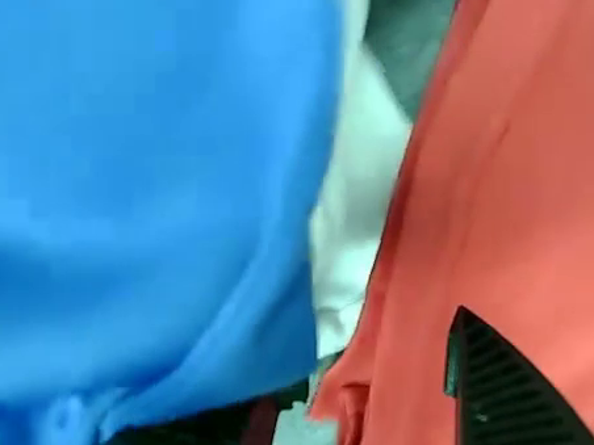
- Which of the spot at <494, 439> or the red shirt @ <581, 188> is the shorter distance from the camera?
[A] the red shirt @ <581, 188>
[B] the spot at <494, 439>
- [B]
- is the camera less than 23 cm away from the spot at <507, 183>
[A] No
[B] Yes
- [B]
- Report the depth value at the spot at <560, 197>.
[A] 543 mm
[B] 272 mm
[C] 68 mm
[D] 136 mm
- [D]
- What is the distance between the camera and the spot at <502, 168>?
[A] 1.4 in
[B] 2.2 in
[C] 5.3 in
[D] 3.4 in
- [C]
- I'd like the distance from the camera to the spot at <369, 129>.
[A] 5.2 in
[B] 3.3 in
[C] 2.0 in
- [A]
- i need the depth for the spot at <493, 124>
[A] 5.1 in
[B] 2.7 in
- [A]
